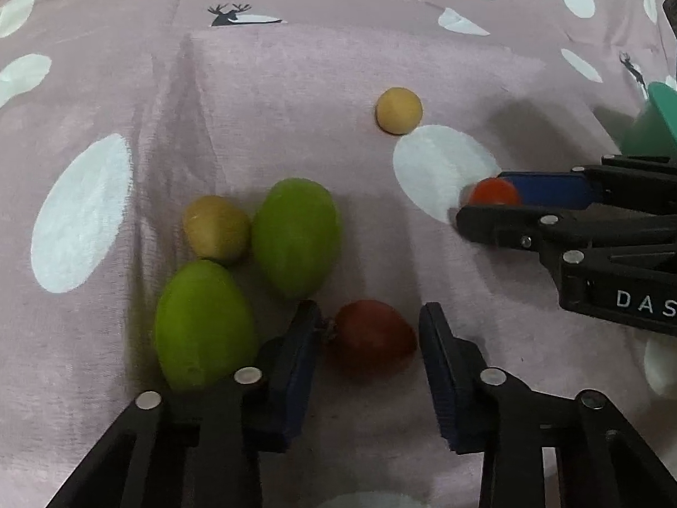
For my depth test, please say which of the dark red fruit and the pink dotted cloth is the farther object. The pink dotted cloth.
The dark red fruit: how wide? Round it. Approximately 3 centimetres.
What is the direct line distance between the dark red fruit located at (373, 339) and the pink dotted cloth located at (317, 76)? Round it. Approximately 15 centimetres.
